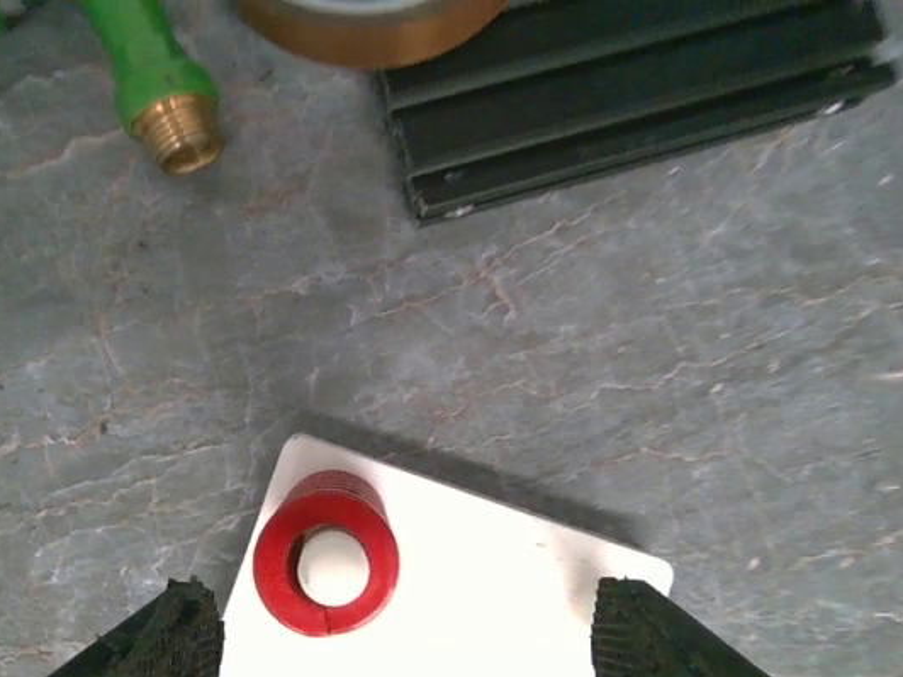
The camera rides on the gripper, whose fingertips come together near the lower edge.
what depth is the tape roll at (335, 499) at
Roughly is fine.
13 cm
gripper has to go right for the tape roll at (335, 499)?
no
